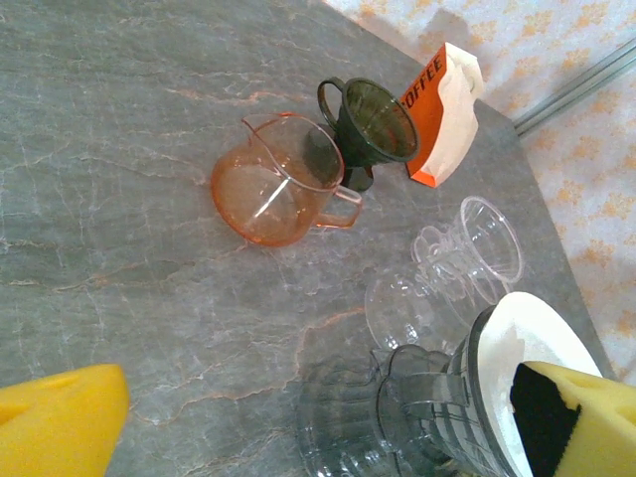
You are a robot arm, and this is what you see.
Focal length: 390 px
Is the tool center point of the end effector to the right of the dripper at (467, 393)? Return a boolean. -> false
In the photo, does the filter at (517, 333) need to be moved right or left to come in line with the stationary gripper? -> left
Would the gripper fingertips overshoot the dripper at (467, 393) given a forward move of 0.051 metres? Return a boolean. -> false
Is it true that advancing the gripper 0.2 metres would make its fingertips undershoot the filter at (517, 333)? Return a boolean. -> false
